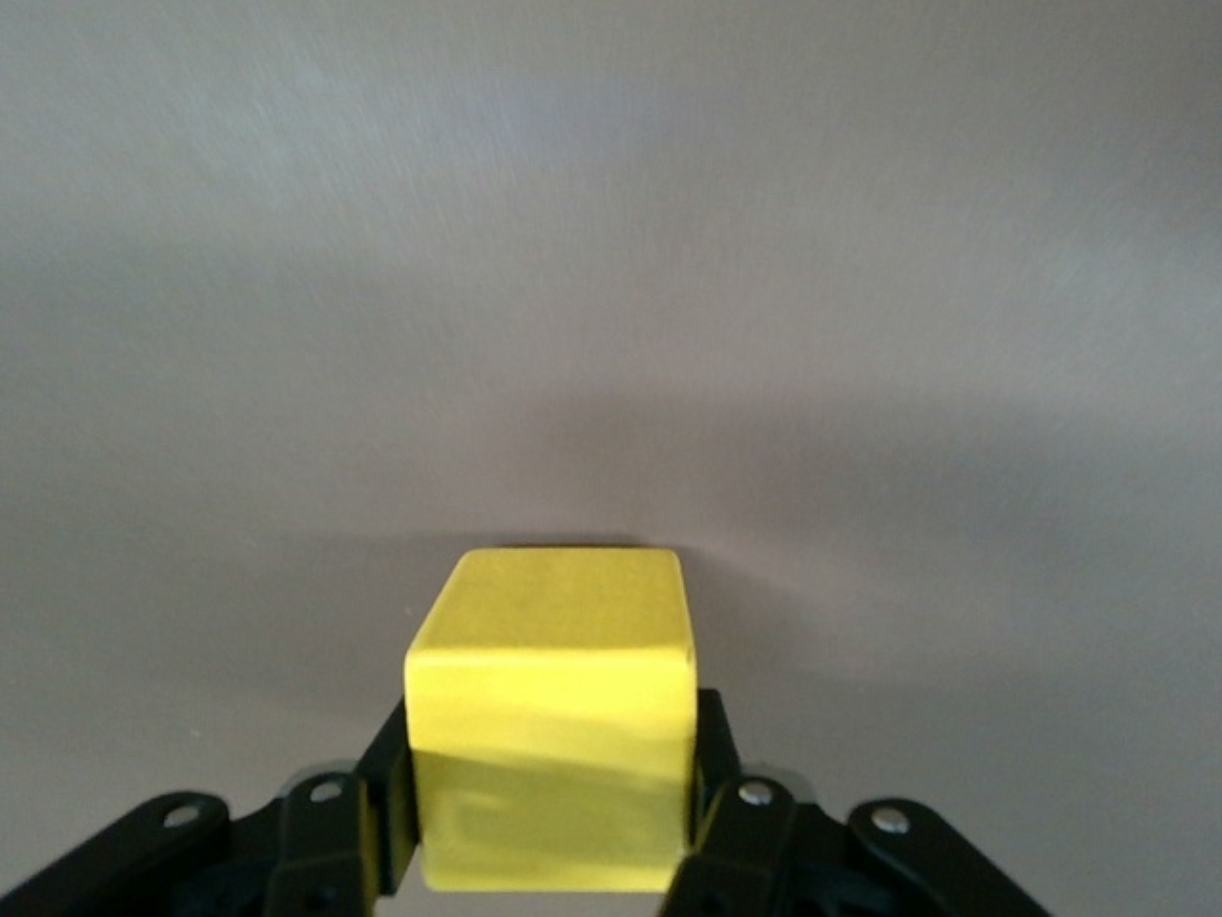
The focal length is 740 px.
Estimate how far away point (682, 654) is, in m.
0.128
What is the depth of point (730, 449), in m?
0.173
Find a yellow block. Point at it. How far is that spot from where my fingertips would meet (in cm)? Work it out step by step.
Where the fingertips would meet: at (567, 730), depth ≈ 16.4 cm
Yellow block: at (548, 669), depth ≈ 12.7 cm
Forward = object depth - fingertip depth = 12.7 - 16.4 = -3.7 cm
Right of the fingertips ≈ -0.1 cm
Down from the fingertips ≈ -2.4 cm
Distance = sqrt(forward^2 + right^2 + down^2) = sqrt((-3.7)^2 + (-0.1)^2 + (-2.4)^2) = 4.4 cm
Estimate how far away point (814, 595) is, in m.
0.179
